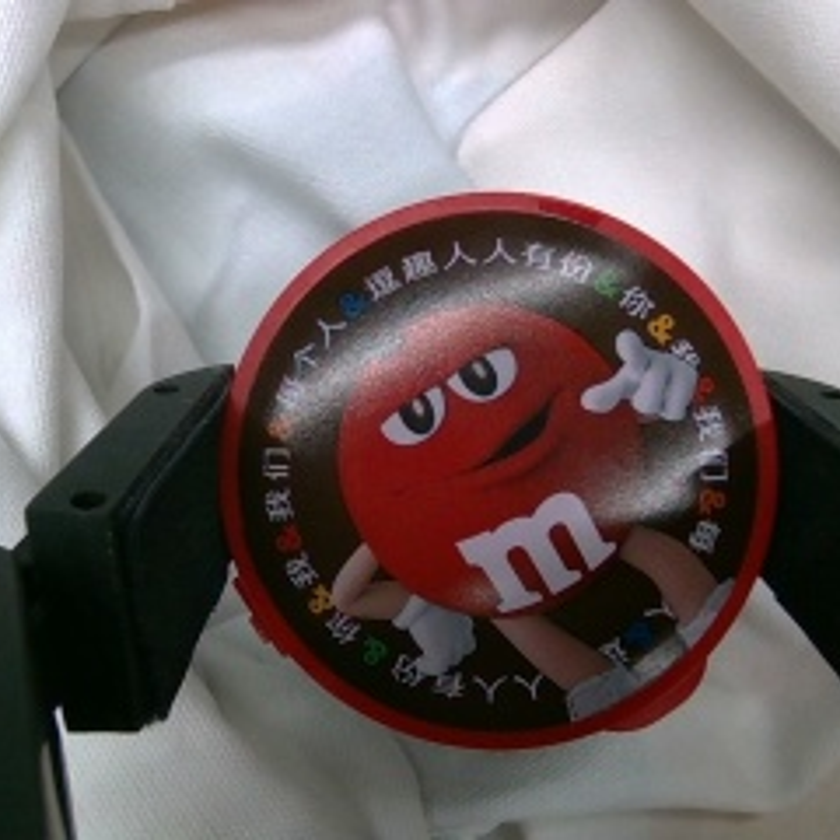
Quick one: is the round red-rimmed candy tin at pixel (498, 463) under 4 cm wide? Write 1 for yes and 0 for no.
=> 0
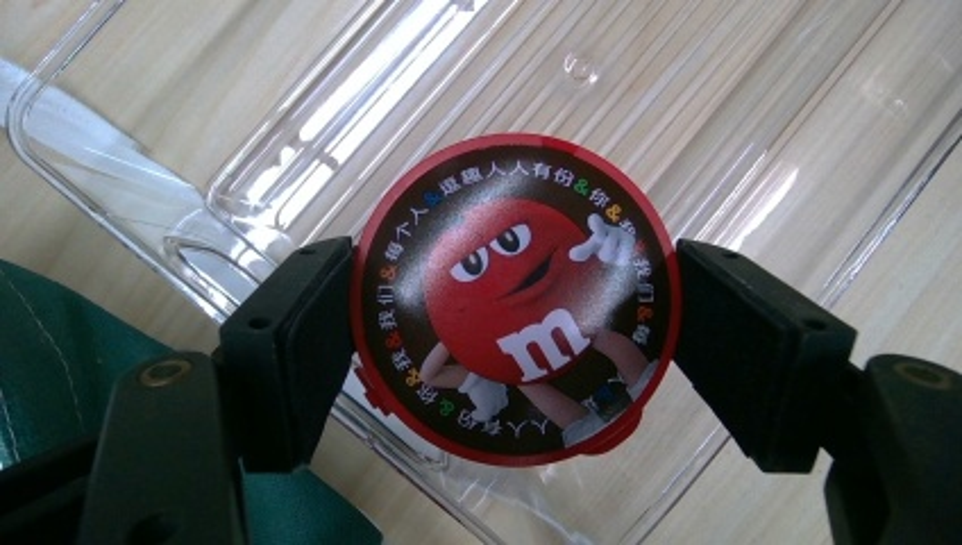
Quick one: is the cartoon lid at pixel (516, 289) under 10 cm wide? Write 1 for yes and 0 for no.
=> 1
